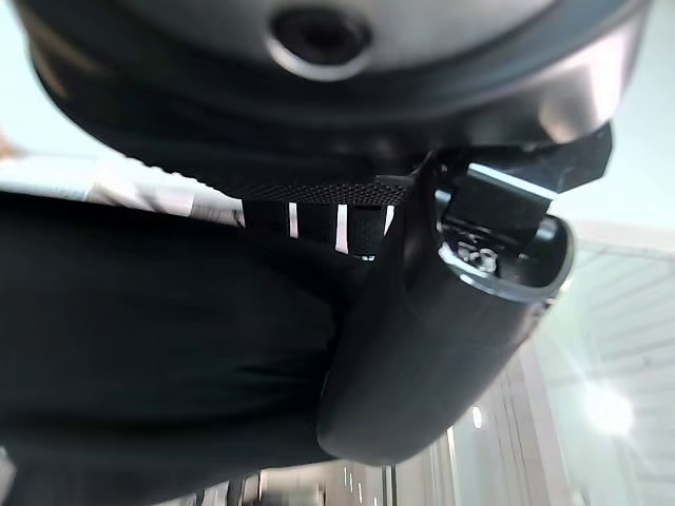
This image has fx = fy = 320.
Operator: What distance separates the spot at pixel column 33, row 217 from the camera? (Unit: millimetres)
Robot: About 107 millimetres.
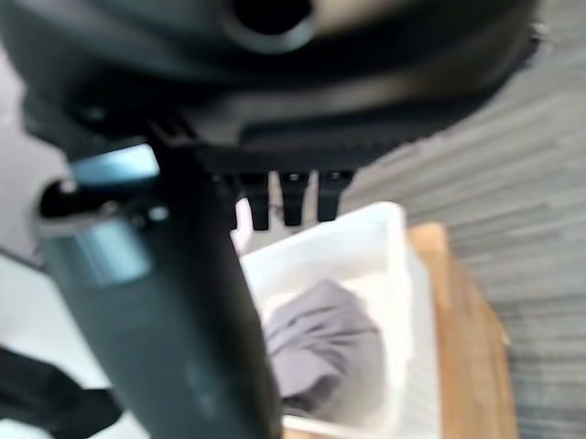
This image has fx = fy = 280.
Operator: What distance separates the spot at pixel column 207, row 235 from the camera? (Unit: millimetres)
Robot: About 70 millimetres.
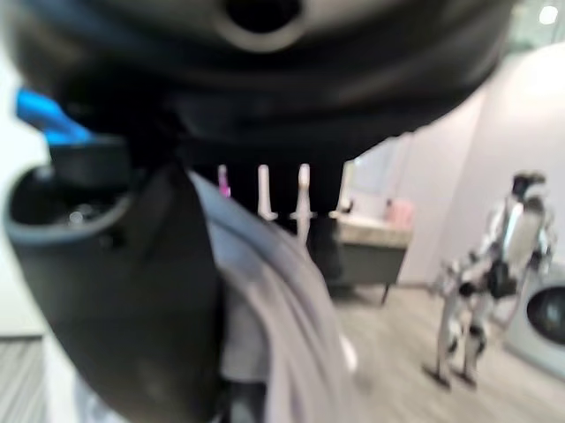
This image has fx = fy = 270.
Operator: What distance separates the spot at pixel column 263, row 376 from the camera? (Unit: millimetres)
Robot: About 81 millimetres.
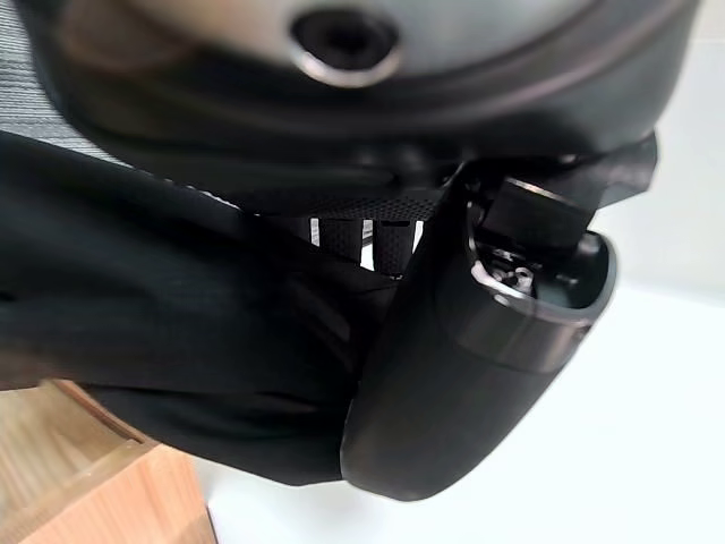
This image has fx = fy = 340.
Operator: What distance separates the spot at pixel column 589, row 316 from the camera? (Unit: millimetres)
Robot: About 67 millimetres.
